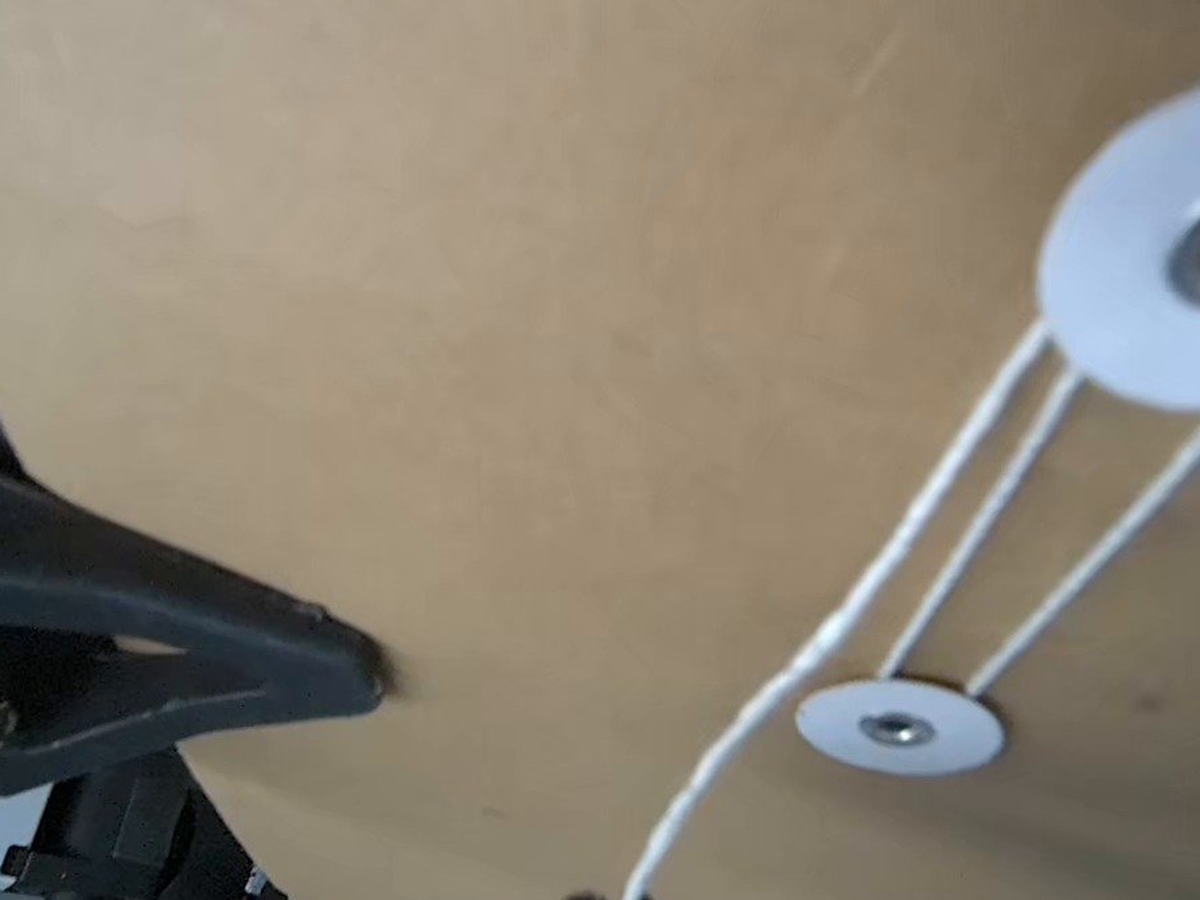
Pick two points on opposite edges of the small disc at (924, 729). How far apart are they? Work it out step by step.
Physical size ≈ 2.4 cm
Edges: (797, 711), (1005, 741)
Size in the image = √((1005 - 797)² + (741 - 711)²) = 210 px
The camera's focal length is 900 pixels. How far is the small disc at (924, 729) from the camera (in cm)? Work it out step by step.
Distance from the camera = focal length · physical size / size in the image = 900 · 2.4 / 210 = 10.3 cm
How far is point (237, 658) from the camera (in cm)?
12.9
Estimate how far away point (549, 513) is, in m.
0.097
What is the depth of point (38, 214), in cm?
8.8
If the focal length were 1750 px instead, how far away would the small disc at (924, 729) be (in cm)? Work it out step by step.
Distance from the camera = focal length · physical size / size in the image = 1750 · 2.4 / 210 = 20.0 cm
